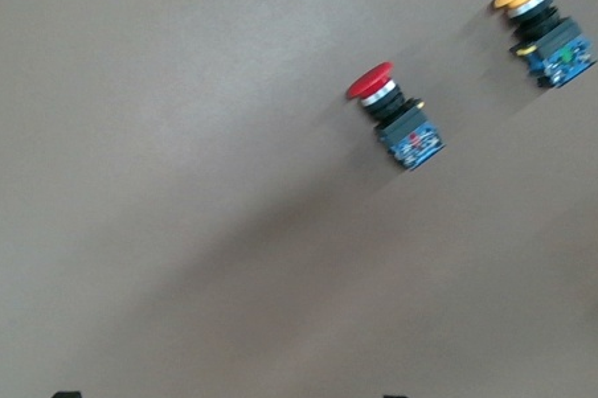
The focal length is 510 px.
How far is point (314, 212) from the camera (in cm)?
42.7
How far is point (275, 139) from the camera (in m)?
0.41
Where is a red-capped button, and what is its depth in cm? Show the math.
Position in the image: (377, 76)
Endpoints: (351, 98), (391, 66)
Apparent size = sqrt((391 - 351)**2 + (98 - 66)**2) = 51 px
True size ~ 3.7 cm
Depth = focal length * true size / apparent size = 510 * 3.7 / 51 = 37.0 cm
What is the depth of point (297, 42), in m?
0.40
